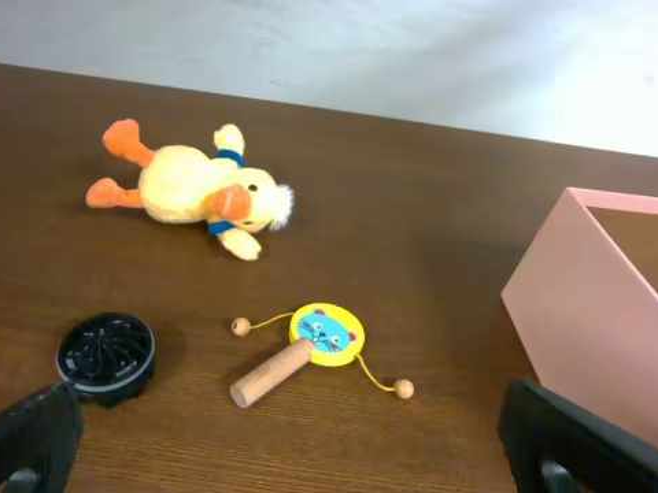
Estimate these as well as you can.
Operator: Suppose two copies of the yellow plush duck slid sideways at the same speed in opposite directions. Which way, right or left, is the one that exits the photo first going?
Robot: left
Operator: Moving the yellow plush duck the least distance sideways to touch a side border, which border, right or left, would it touch?
Robot: left
